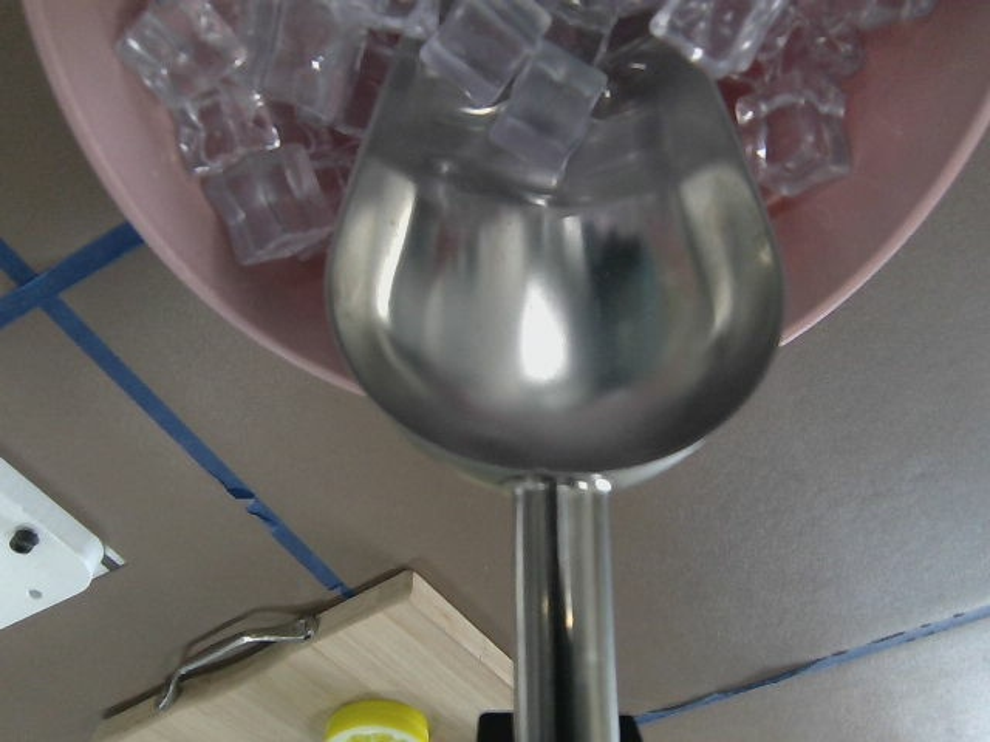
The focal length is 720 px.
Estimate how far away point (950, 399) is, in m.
0.318
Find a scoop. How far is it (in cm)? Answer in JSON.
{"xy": [554, 328], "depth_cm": 13.9}
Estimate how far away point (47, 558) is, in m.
0.340
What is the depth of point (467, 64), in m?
0.155
